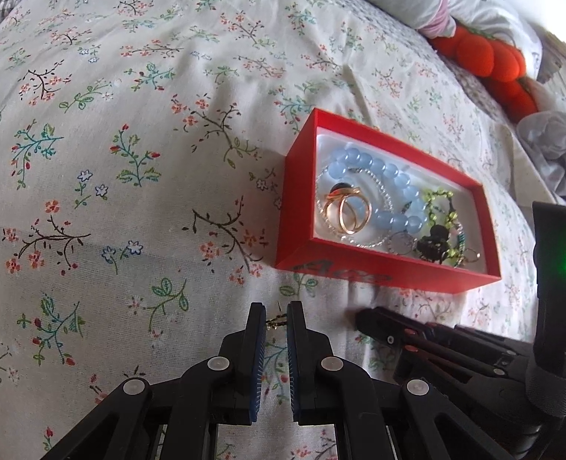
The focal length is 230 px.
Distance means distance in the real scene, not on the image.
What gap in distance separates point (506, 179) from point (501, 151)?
6.2 cm

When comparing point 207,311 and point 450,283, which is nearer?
point 207,311

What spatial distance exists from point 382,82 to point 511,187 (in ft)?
1.212

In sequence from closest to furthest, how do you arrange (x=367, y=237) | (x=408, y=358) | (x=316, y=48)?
1. (x=408, y=358)
2. (x=367, y=237)
3. (x=316, y=48)

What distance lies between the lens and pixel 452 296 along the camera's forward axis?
21.5 centimetres

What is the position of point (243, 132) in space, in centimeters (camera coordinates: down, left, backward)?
(-7.5, 3.0, -19.7)

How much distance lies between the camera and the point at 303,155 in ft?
0.533

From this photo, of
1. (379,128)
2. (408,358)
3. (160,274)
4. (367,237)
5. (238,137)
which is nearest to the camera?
(408,358)

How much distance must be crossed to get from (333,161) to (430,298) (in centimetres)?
14.4

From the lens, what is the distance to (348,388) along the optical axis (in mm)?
65

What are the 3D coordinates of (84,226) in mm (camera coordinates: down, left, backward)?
(-3, 115, -126)

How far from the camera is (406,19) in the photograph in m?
0.490

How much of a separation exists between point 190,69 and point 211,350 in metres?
0.225

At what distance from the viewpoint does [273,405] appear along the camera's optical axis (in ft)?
0.444

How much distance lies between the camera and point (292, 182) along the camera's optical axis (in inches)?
6.93

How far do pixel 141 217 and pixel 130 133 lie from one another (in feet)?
0.220

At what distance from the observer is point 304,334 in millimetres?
93

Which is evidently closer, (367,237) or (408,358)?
(408,358)

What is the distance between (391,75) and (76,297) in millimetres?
458

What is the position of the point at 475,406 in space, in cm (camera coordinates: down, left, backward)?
(6.6, -7.4, -6.7)

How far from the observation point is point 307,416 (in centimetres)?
6.3

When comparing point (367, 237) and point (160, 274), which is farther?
point (367, 237)

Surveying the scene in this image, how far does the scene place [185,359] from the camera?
0.128 meters
